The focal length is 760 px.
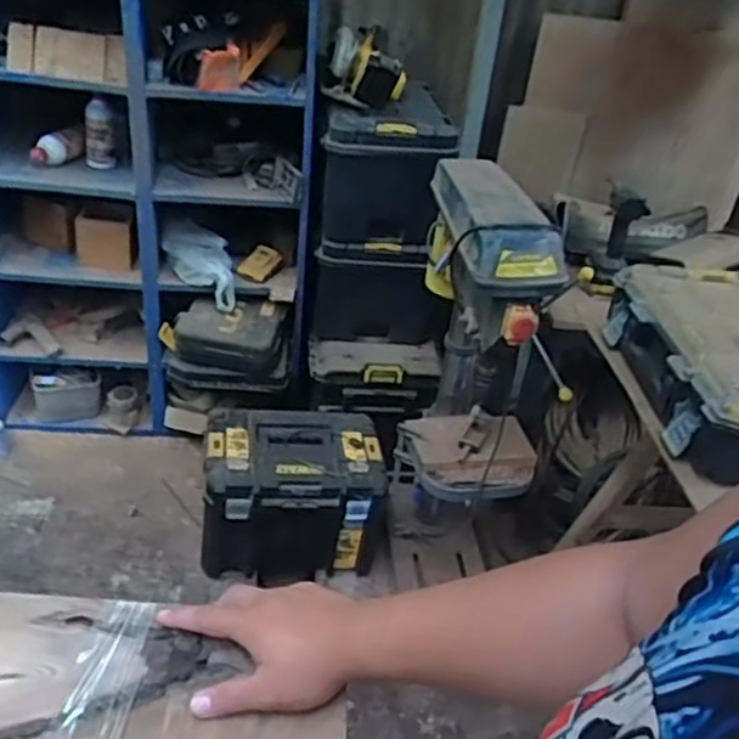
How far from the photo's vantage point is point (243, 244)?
6.636 feet

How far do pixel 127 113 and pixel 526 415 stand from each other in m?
1.225

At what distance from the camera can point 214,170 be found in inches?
79.55

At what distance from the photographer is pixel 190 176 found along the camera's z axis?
188.7cm

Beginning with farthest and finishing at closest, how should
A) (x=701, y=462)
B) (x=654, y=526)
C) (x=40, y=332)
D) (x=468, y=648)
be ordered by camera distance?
(x=40, y=332) → (x=654, y=526) → (x=701, y=462) → (x=468, y=648)

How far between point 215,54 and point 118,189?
39.1cm

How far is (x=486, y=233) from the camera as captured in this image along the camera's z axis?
4.462ft

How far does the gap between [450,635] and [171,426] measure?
1.756m

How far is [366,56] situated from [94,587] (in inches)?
54.85

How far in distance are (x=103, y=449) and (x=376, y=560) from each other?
845 millimetres

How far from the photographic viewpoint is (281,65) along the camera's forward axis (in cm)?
181.1

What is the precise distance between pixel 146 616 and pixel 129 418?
5.374 feet

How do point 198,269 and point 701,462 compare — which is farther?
point 198,269

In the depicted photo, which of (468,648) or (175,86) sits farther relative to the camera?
(175,86)

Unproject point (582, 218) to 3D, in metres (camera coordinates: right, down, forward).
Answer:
(0.535, -0.380, 1.904)

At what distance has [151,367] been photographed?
2100 mm

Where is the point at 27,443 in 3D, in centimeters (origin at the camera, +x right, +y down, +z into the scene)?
(-94.1, 20.2, 208.9)

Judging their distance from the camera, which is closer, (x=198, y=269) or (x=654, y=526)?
(x=654, y=526)

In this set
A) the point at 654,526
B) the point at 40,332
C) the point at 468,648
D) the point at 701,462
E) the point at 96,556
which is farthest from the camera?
the point at 40,332

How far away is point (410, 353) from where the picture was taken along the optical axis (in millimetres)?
2072

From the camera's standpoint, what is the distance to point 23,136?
184.6 cm

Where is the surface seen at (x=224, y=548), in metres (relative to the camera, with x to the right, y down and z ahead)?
(-0.344, 0.424, 1.798)

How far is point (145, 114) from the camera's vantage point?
1.726 meters
